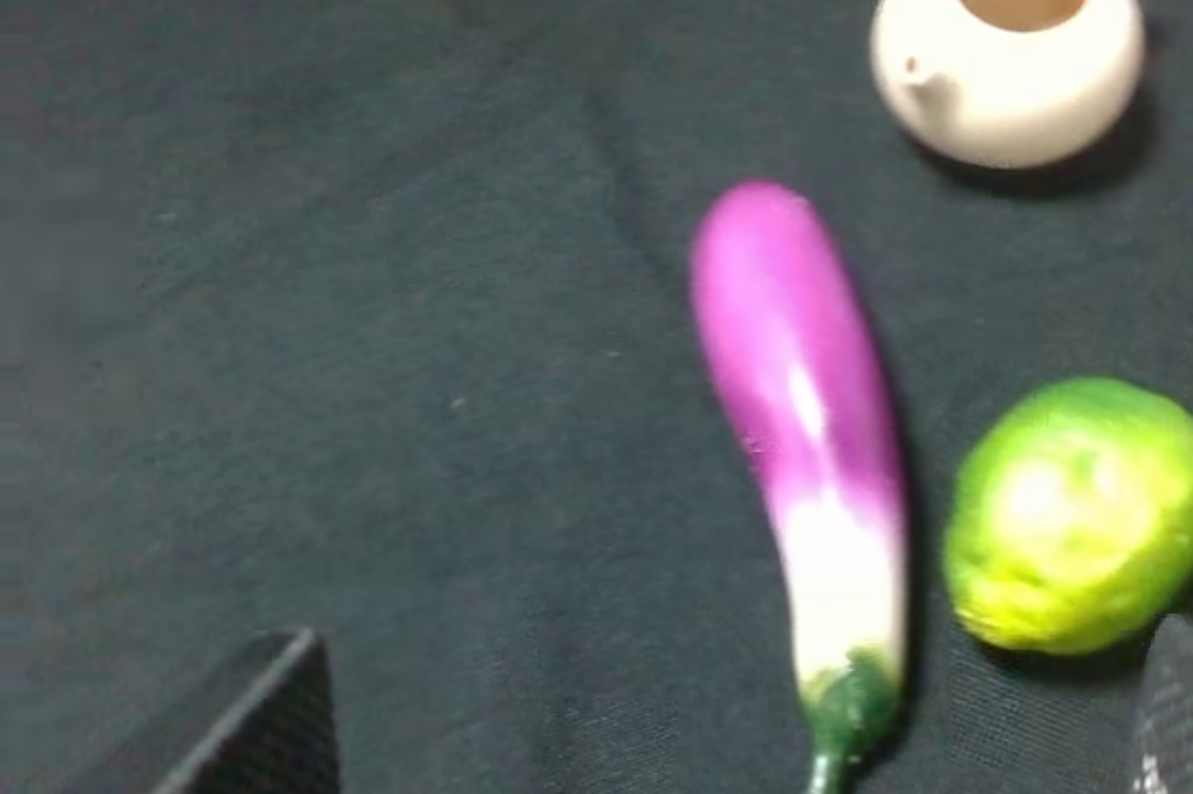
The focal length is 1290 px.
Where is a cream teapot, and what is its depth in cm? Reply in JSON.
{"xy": [1015, 43], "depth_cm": 41.9}
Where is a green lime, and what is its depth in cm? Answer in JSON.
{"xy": [1083, 508], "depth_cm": 33.2}
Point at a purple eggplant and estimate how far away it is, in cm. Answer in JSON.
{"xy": [809, 455], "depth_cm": 36.4}
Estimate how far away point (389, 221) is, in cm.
45.5
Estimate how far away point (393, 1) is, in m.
0.514
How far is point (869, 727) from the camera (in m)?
0.342
